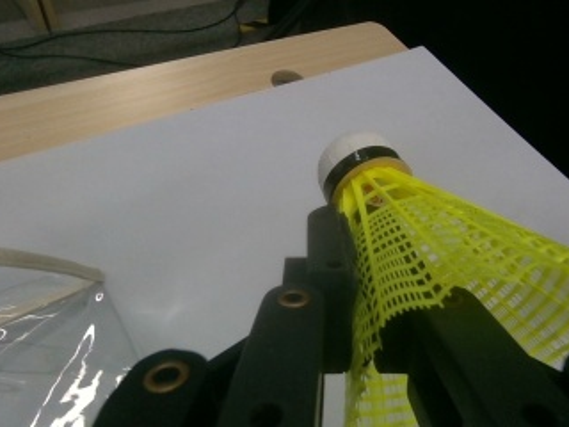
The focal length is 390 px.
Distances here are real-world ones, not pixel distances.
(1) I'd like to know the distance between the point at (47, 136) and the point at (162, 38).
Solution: about 1284 mm
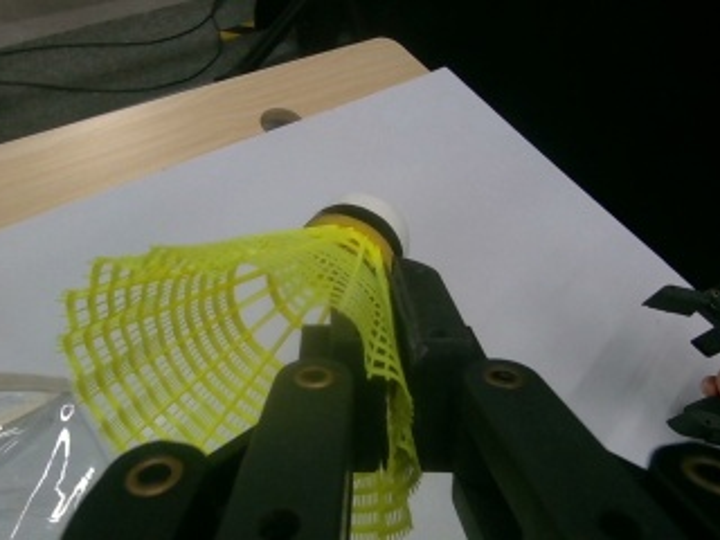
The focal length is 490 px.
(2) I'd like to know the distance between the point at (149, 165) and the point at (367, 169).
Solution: about 213 mm
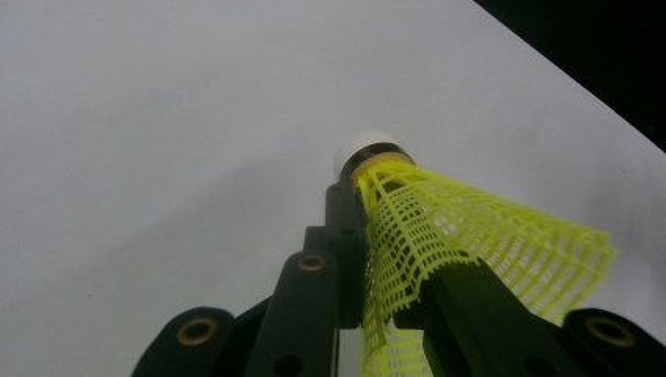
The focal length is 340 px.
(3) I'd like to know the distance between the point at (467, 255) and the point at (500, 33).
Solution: about 364 mm
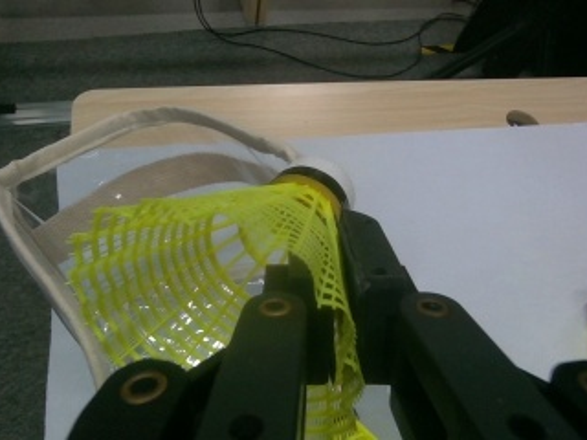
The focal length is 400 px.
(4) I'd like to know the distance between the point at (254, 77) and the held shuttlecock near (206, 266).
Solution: about 1357 mm
